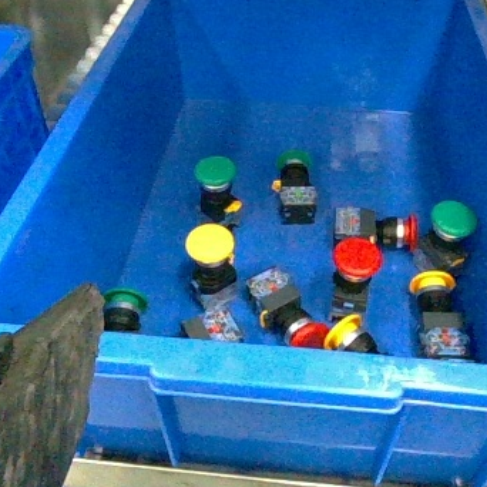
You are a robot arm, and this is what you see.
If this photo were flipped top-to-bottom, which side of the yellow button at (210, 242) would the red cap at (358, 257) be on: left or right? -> right
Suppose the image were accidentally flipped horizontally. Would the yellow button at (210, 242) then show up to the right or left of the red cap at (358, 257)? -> right
